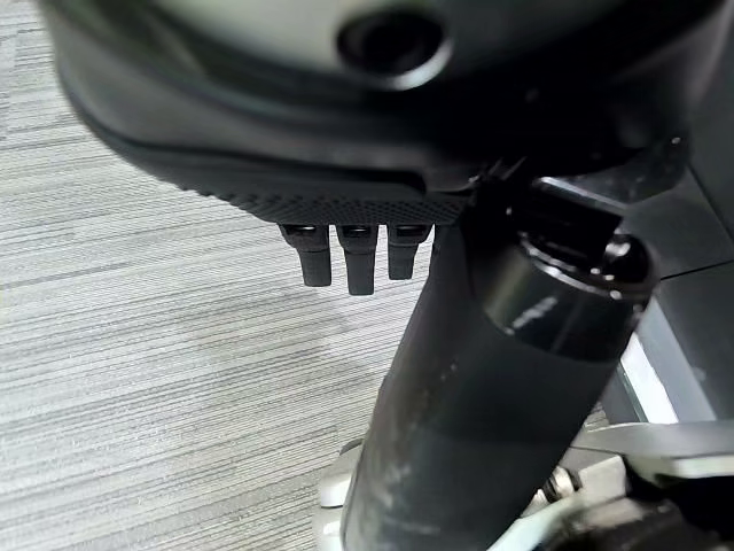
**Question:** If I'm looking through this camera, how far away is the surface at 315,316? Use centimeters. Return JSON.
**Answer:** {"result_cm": 58.5}

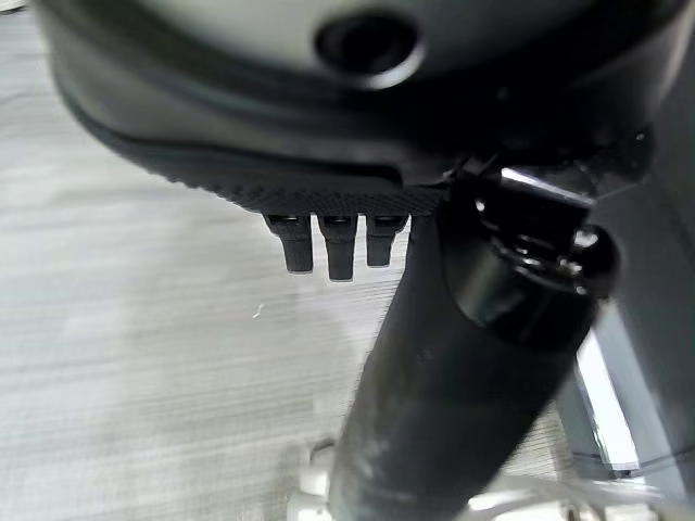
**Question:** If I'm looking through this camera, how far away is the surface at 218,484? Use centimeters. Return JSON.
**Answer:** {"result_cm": 50.5}

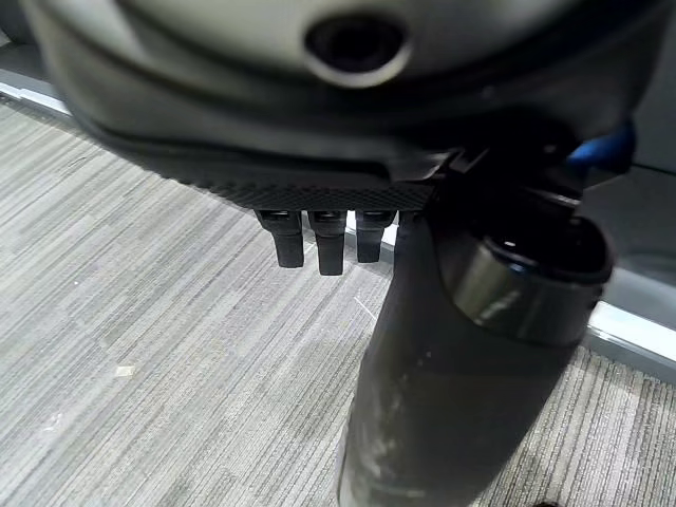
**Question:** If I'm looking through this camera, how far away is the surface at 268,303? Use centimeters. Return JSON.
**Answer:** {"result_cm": 63.9}

